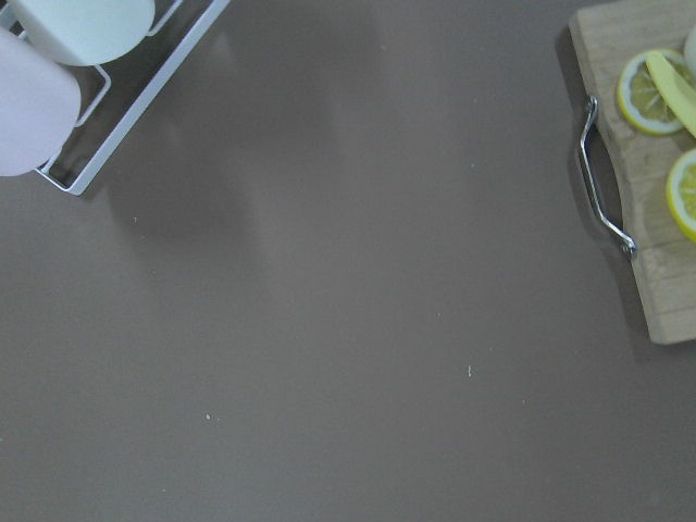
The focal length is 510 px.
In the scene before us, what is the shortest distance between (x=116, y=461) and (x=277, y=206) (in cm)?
21.1

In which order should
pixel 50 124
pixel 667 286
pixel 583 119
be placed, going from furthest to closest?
pixel 583 119 > pixel 667 286 > pixel 50 124

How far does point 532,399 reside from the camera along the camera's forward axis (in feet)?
1.142

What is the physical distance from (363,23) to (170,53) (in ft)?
0.477

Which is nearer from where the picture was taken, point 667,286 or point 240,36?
point 667,286

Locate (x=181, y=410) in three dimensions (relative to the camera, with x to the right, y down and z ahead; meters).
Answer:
(-0.117, 0.103, 0.354)

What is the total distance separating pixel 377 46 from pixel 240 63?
0.102 meters

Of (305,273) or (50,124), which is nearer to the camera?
(50,124)

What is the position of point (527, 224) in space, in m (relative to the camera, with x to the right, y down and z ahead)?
(0.127, -0.028, 0.359)

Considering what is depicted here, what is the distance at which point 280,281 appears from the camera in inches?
14.20

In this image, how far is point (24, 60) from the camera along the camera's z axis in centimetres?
25.7

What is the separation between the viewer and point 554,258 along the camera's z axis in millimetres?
356

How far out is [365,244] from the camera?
36.1 cm

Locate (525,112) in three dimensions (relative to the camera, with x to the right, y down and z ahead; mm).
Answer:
(128, -110, 366)

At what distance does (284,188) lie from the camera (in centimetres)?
36.7

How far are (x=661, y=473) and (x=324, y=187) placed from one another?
0.304 meters

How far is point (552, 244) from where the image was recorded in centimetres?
35.7

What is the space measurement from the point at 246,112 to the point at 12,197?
18.4cm

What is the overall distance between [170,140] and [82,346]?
0.161 metres

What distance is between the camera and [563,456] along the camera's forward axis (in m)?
0.344

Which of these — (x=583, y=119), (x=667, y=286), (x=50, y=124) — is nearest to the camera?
(x=50, y=124)

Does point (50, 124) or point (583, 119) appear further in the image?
point (583, 119)

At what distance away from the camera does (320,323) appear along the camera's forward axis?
1.171ft
